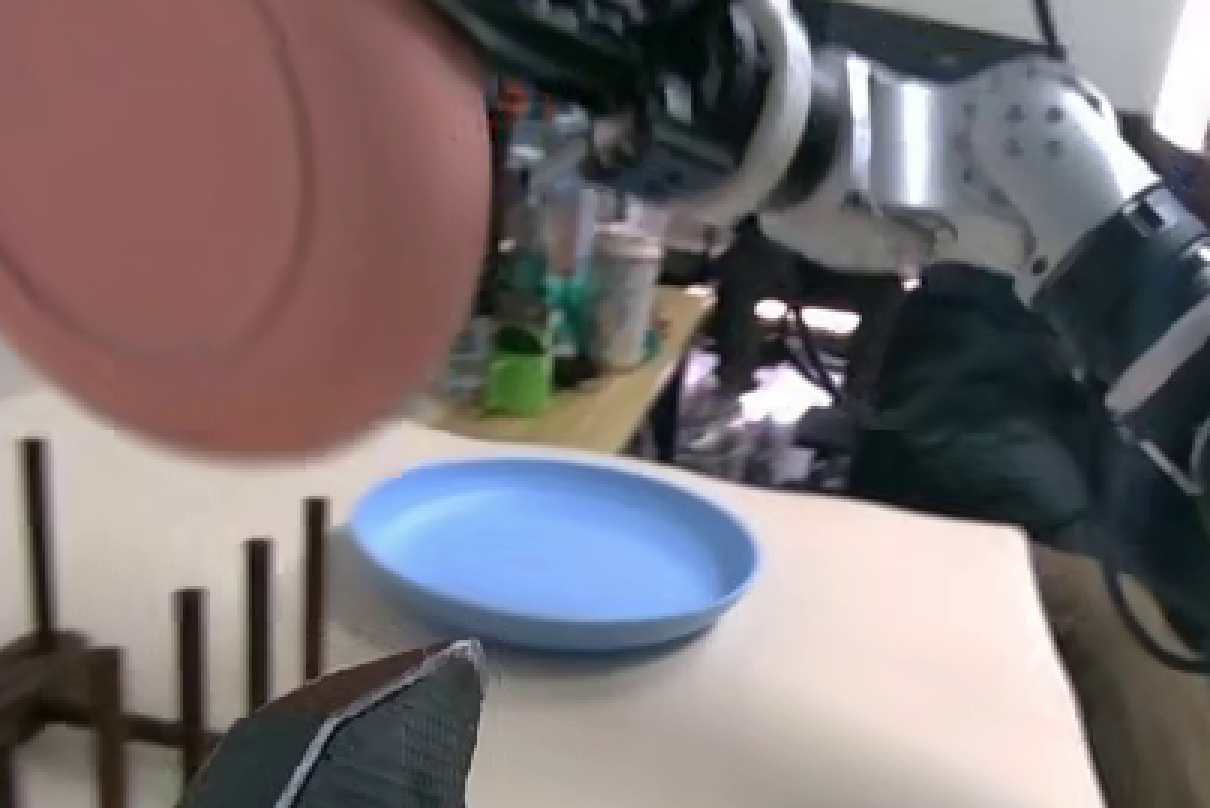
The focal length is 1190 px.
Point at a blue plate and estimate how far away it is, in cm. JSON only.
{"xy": [556, 557], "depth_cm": 60.3}
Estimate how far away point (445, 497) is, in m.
0.633
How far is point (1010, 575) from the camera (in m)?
0.701
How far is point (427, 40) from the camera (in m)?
0.306
